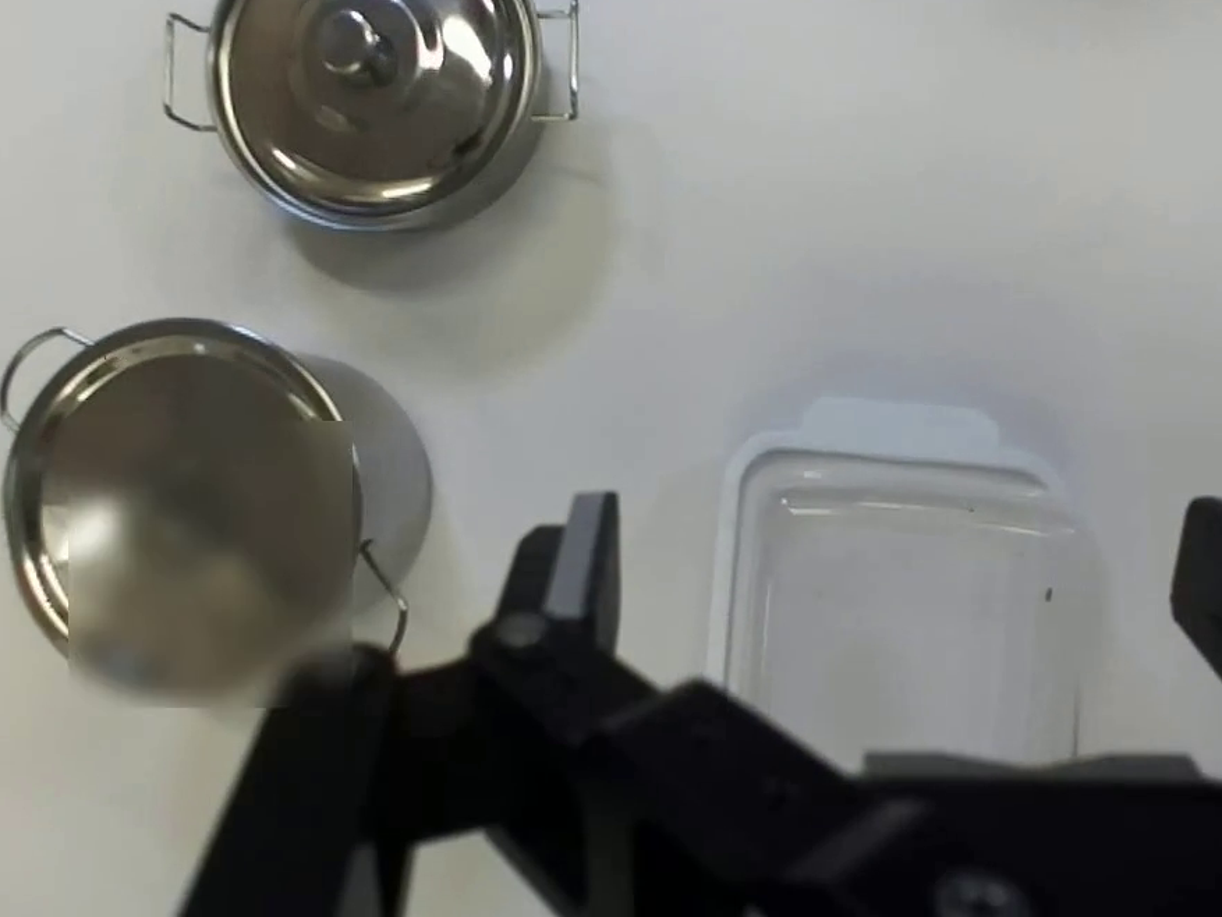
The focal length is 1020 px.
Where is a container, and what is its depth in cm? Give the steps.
Pixel: (896, 611)
Opposite edges: (714, 568), (1099, 607)
Size in the image = √((1099 − 714)² + (607 − 568)²) = 387 px
Physical size ≈ 11.5 cm
Depth = focal length × physical size ÷ size in the image = 1020 × 11.5 ÷ 387 = 30.3 cm
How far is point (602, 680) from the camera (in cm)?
10.8
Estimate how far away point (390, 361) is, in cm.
32.9
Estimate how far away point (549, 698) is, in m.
0.105
